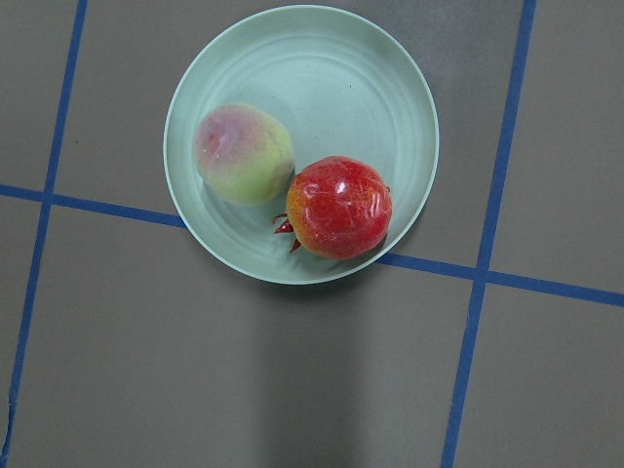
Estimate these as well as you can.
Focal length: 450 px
Query: Camera distance of the mint green plate at (331, 89)?
Result: 0.387 m
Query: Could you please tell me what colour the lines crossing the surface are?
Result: Dark blue
Query: For this image, determine the depth of pixel (610, 34).
Result: 0.360 m
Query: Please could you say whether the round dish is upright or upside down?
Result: Upright
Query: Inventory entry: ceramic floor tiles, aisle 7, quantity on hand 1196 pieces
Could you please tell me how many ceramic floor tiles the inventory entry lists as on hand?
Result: The entry lists 1196 pieces on hand.
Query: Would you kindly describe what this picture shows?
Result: A pale green round dish holding a shiny red pomegranate and a peach-like fruit sits on a grey surface crossed by blue lines.
Query: Check whether the red-orange round fruit at (339, 206) lies at a greater depth than pixel (484, 286). Answer yes or no.
Result: no
